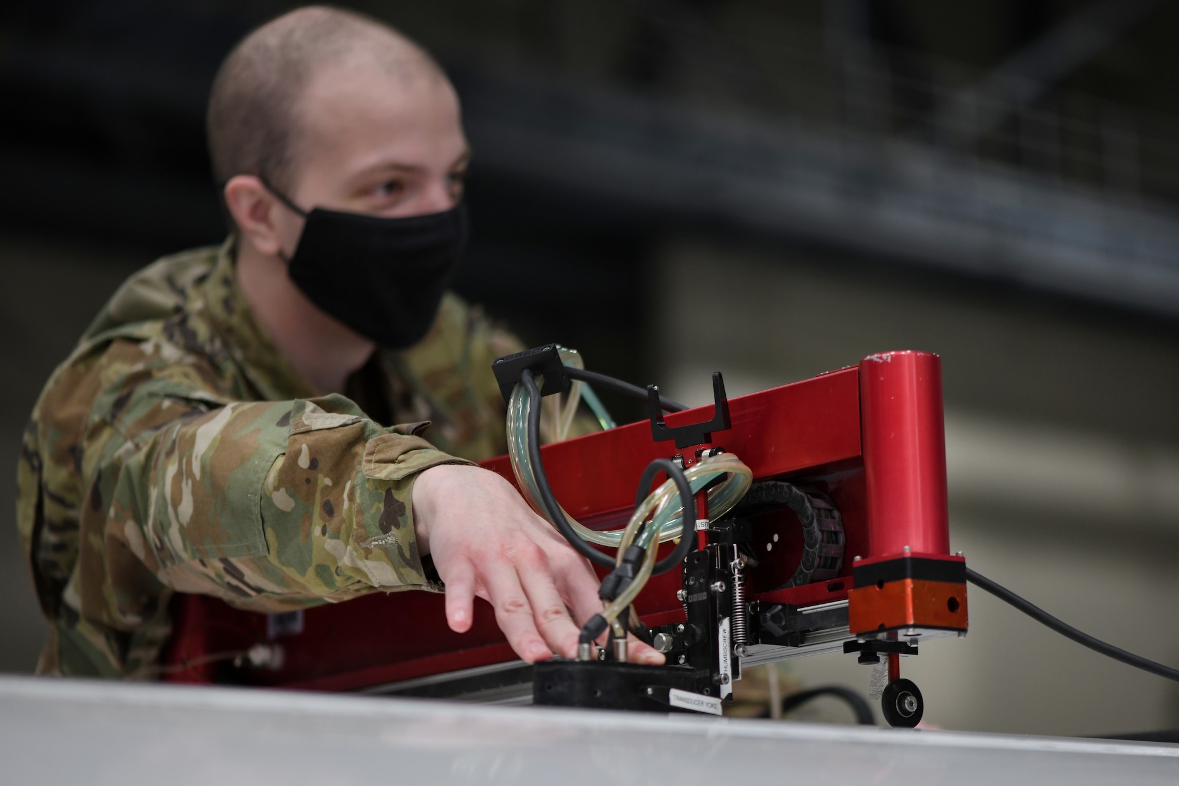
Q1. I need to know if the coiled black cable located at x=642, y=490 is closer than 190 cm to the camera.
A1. yes

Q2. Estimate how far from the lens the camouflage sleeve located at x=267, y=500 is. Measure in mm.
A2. 1117 mm

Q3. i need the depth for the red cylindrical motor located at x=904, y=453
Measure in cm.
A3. 98.6 cm

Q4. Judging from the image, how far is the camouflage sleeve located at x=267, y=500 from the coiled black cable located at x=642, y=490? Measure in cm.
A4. 27.1 cm

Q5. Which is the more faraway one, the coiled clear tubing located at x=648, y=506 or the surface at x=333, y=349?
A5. the surface at x=333, y=349

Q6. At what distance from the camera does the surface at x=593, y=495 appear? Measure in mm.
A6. 1120 mm

